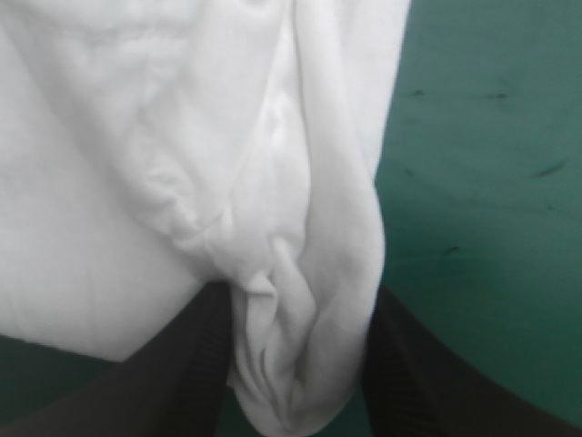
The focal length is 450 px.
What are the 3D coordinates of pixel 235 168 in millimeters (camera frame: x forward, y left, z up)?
(104, 12, 7)

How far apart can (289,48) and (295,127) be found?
0.017 m

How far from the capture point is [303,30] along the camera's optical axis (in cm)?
9.6

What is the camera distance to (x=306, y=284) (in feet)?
0.361

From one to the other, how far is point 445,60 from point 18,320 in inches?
4.78

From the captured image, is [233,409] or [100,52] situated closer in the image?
[100,52]

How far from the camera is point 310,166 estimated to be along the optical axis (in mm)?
104

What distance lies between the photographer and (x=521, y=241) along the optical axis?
0.113m

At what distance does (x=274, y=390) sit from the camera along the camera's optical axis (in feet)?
0.372

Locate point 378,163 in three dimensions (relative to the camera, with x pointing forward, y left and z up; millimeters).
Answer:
(108, -21, 8)

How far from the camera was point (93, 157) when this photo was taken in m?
0.104

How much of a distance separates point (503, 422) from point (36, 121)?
10.7 centimetres

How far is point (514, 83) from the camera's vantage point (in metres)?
0.103

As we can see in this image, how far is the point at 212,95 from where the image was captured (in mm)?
99

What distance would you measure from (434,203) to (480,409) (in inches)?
2.09

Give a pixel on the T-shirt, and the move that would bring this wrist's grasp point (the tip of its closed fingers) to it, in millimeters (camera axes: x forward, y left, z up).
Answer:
(136, 181), offset (-20, 36, 36)
